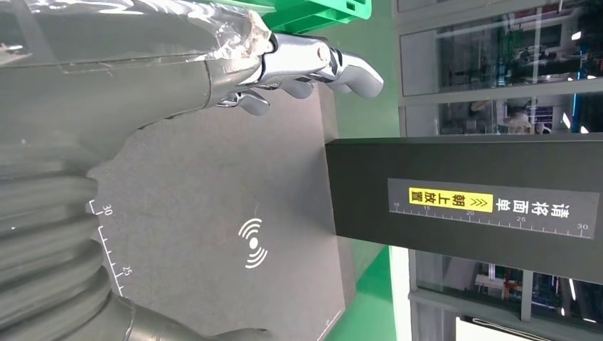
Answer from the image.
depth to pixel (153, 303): 236 millimetres.
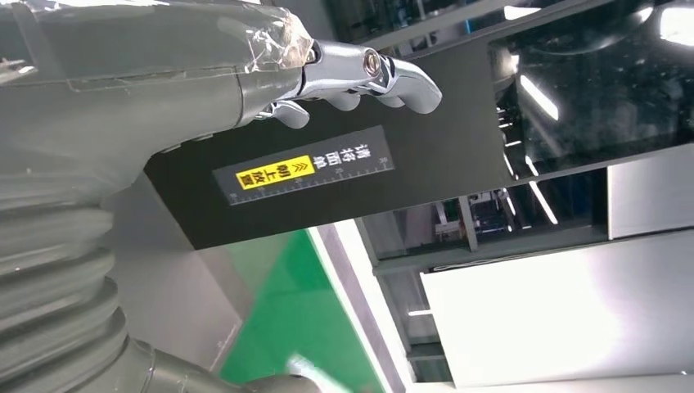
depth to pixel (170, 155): 402 millimetres.
